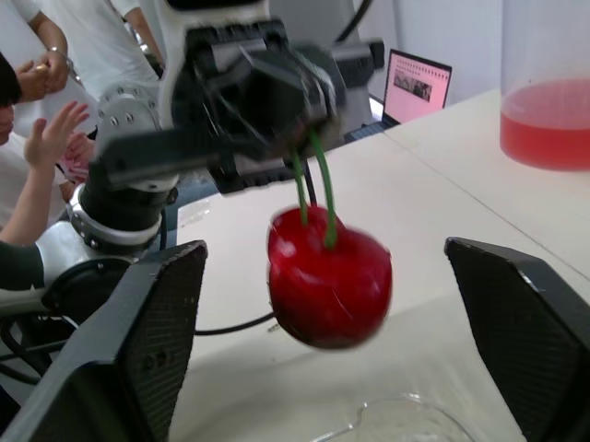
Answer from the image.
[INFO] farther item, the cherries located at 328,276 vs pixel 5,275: pixel 5,275
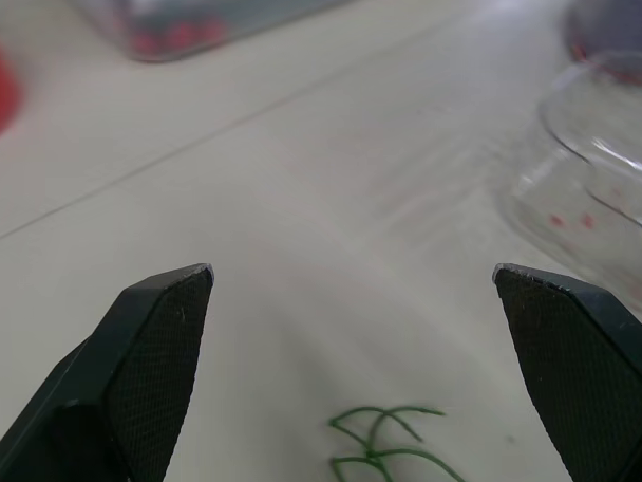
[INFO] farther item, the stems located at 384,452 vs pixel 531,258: pixel 531,258
